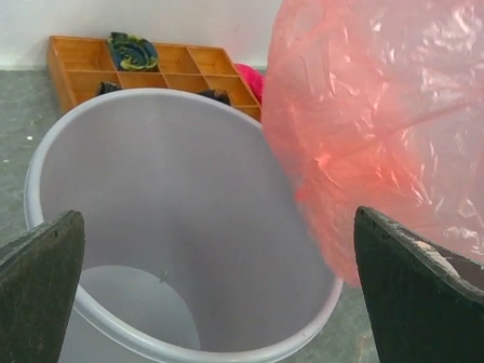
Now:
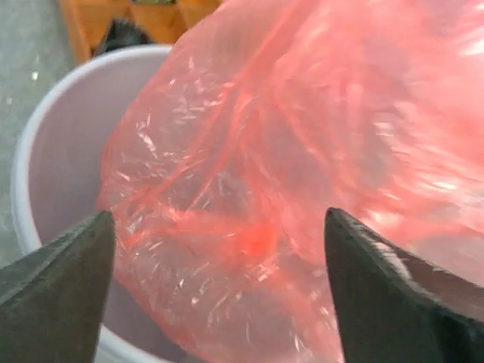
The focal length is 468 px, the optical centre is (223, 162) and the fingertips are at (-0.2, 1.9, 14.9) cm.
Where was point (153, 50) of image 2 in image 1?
[145, 90]
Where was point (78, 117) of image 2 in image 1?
[78, 154]
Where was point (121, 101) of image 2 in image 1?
[116, 137]
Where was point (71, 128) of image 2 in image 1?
[73, 167]
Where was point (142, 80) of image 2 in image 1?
[137, 118]
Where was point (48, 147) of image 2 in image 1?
[53, 182]
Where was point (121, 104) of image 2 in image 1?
[116, 140]
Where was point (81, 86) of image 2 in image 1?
[79, 123]
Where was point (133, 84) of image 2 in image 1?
[129, 122]
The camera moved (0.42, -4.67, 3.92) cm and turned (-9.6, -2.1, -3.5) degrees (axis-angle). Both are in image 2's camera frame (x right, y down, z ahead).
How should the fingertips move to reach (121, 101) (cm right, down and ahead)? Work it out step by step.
Match in image 1: (116, 137)
Lens distortion: small
Without the rotation = (116, 137) rotated by (9.6, 2.1, 3.5) degrees = (136, 51)
Shift in y = 51 - 101 = -50 px
Pixels from centre = 51 - 162 = -111 px
Depth = (focal length * move down - pixels from centre * move ahead) / shift = (468 * (-4.67) - (-111) * 3.92) / (-50) = (-2185.56 - (-435.12)) / (-50) = -1750.44 / (-50) = 35.0 cm
Right of the camera = (x - centre x) * depth / focal length = (121 - 223) * 35.0 / 468 = -7.6 cm
Down from the camera = (y - centre y) * depth / focal length = (101 - 162) * 35.0 / 468 = -4.6 cm
From the fingertips = (right, down, depth) - fingertips = (-7.6, -4.6, 35.0) - (-0.2, 1.9, 14.9) = (-7.4, -6.5, 20.1) cm
Between the fingers? no
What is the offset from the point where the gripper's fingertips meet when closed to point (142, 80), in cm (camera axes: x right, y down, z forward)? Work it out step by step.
Match in image 1: (137, 118)
Lens distortion: small
Without the rotation = (137, 118) rotated by (9.6, 2.1, 3.5) degrees = (158, 33)
Shift in y = 33 - 80 = -47 px
Pixels from centre = 33 - 162 = -129 px
Depth = (focal length * move down - pixels from centre * move ahead) / shift = (468 * (-4.67) - (-129) * 3.92) / (-47) = (-2185.56 - (-505.68)) / (-47) = -1679.88 / (-47) = 35.7 cm
Right of the camera = (x - centre x) * depth / focal length = (142 - 223) * 35.7 / 468 = -6.2 cm
Down from the camera = (y - centre y) * depth / focal length = (80 - 162) * 35.7 / 468 = -6.3 cm
From the fingertips = (right, down, depth) - fingertips = (-6.2, -6.3, 35.7) - (-0.2, 1.9, 14.9) = (-6.0, -8.2, 20.8) cm
Between the fingers? no
